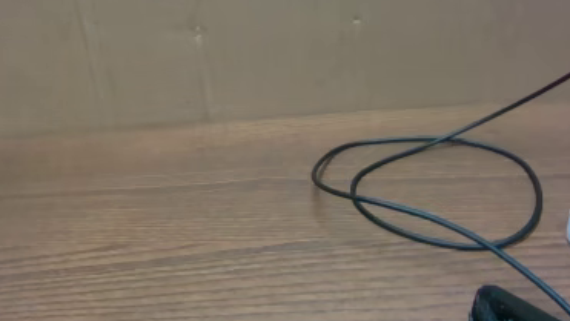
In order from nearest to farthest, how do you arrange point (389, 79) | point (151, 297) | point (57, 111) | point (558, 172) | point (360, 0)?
point (151, 297) → point (558, 172) → point (360, 0) → point (389, 79) → point (57, 111)

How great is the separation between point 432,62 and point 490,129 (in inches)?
4.11

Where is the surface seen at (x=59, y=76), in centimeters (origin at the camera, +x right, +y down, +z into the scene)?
(-30.1, -11.2, 62.8)

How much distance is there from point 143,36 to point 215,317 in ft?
1.264

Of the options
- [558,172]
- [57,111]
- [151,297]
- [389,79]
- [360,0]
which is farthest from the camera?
[57,111]

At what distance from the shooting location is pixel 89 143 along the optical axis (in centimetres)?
62.1

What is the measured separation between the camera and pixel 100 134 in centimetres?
64.3

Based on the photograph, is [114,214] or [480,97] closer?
[114,214]

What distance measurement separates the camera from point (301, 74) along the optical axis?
0.609m

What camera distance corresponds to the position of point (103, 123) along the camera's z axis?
65.6 centimetres

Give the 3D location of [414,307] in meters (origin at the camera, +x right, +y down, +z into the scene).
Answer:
(0.082, 0.095, 0.341)

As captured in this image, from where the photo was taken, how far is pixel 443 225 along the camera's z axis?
1.354ft

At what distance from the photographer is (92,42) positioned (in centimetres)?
60.5

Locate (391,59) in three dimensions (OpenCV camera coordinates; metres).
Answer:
(0.123, -0.120, 0.595)

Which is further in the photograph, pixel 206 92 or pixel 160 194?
pixel 206 92

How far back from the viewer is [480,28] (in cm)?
57.4

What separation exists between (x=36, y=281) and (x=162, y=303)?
11.8 cm

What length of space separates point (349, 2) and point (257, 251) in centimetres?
31.5

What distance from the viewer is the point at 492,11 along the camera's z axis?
56.5cm

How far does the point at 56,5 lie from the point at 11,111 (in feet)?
0.570

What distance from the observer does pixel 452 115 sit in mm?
585

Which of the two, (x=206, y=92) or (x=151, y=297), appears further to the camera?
(x=206, y=92)

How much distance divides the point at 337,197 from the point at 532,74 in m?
0.300
